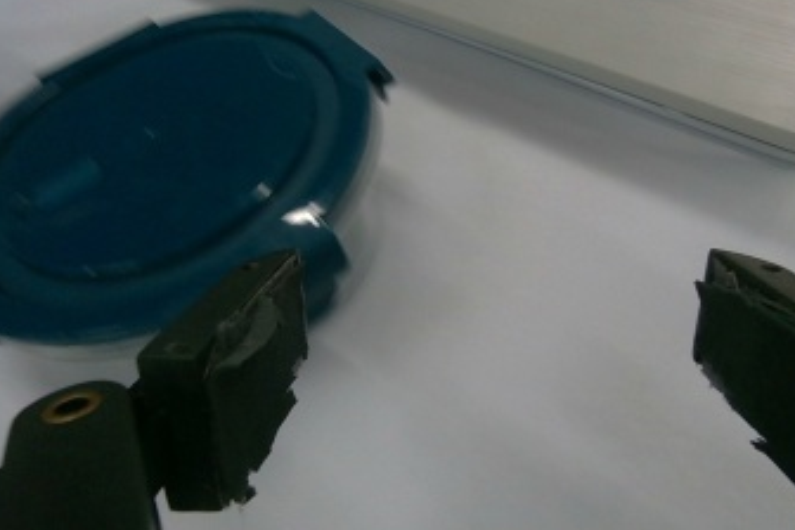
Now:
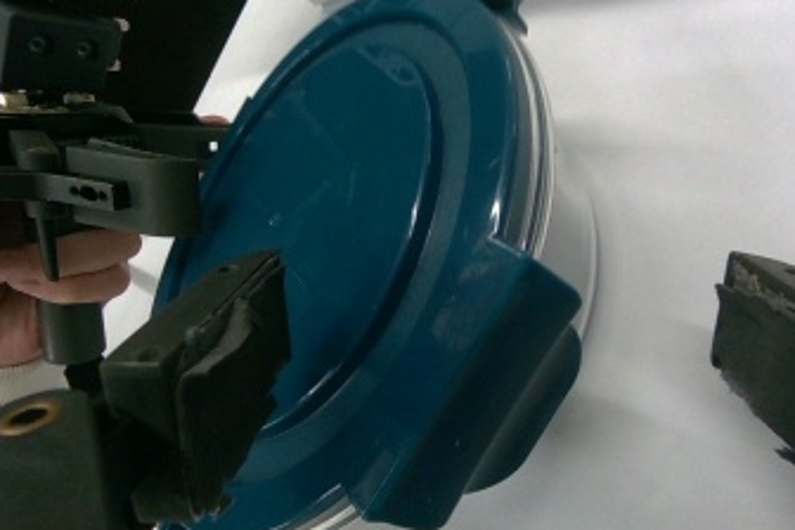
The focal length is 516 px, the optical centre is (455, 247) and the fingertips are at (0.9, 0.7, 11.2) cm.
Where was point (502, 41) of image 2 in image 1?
[371, 102]
